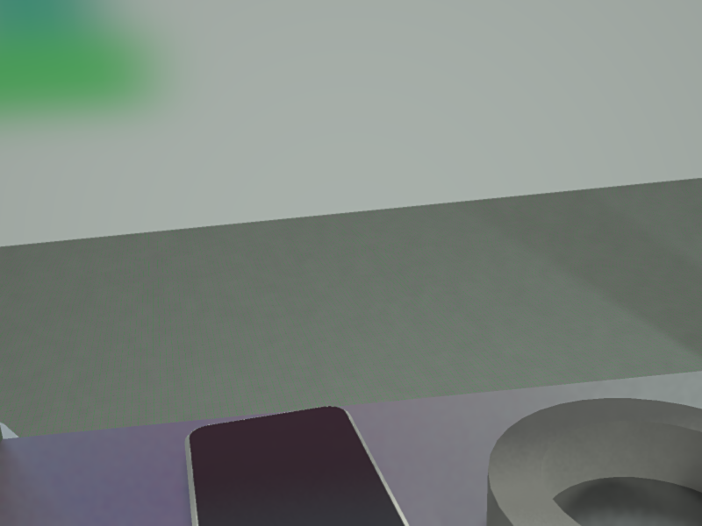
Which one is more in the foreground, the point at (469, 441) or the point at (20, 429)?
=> The point at (469, 441).
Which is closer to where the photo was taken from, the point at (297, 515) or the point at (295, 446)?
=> The point at (297, 515).
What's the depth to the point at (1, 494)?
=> 28.2 centimetres.
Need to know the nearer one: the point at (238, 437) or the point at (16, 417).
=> The point at (238, 437).
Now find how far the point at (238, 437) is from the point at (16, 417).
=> 253.9 centimetres.
